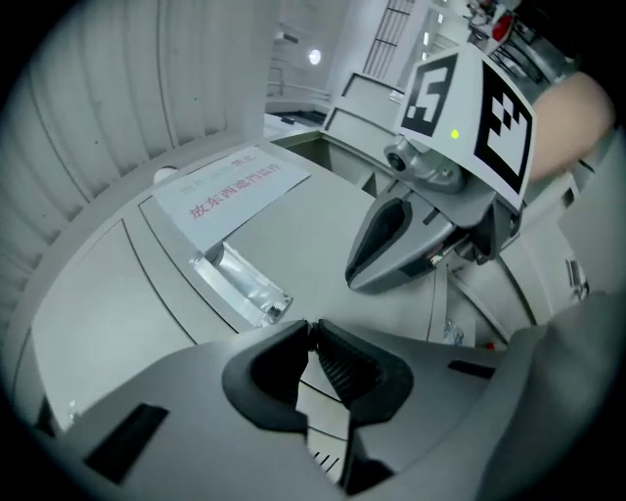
- Between the spot at pixel (253, 216) and the spot at pixel (202, 157), which is at greater depth?
- The spot at pixel (202, 157)
- What's the spatial distance between the spot at pixel (253, 216) and the spot at pixel (340, 204), in mm?
- ~133 millimeters
- Find out if the spot at pixel (247, 246) is farther than 300 millimeters from the camera
True or false?
- False
- Which one is closer up, the spot at pixel (307, 261) or the spot at pixel (340, 204)?
- The spot at pixel (307, 261)
